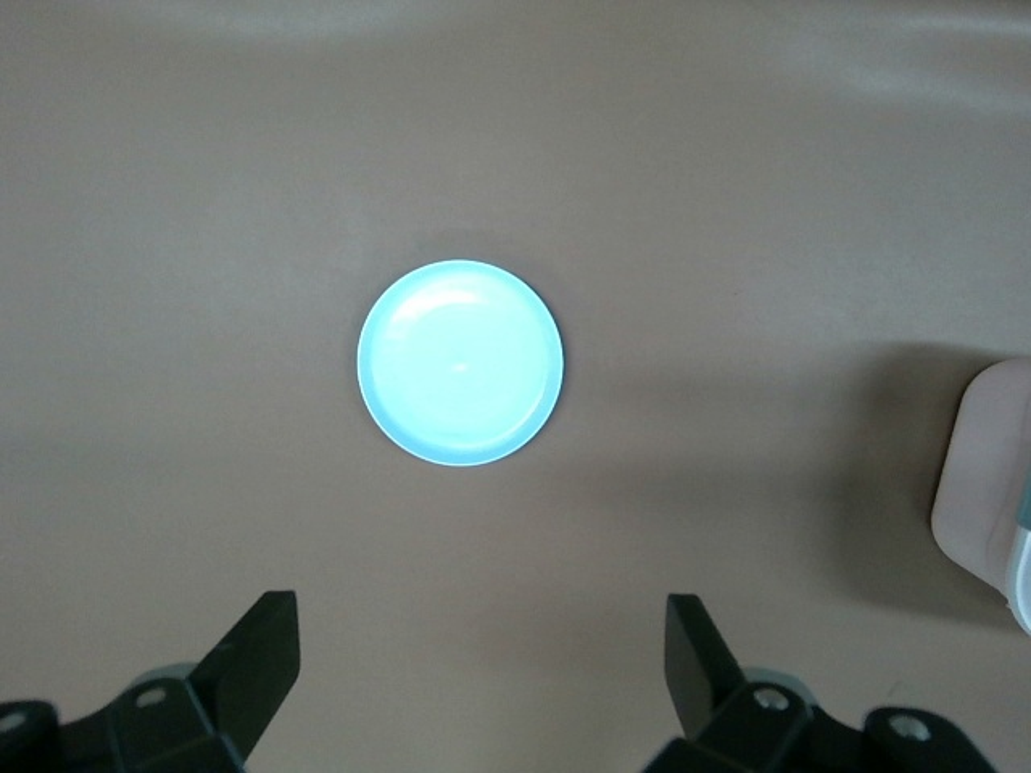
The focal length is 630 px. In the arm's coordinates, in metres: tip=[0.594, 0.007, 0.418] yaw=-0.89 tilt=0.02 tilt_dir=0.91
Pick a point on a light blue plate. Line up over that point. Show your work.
Light blue plate: pixel (459, 363)
Spot straight below the gripper: (512, 429)
Error right in the picture ≈ -0.046 m
Error up in the picture ≈ 0.062 m
Picture right, in the arm's axes = (cos(yaw), sin(yaw)) = (cos(-0.89), sin(-0.89)) = (0.629, -0.777)
Picture up, in the arm's axes = (-sin(yaw), cos(yaw)) = (0.777, 0.629)
Move = error right * picture right + error up * picture up = -0.046 * (0.629, -0.777) + 0.062 * (0.777, 0.629) = (0.019, 0.075) m
New position = tip + move = (0.594, 0.007) + (0.019, 0.075) = (0.613, 0.082) m
Length of the move = sqrt(0.019^2 + 0.075^2) = 0.077 m
Lined up before the move (within 0.02 m)? 0.077 >= 0.02, so no
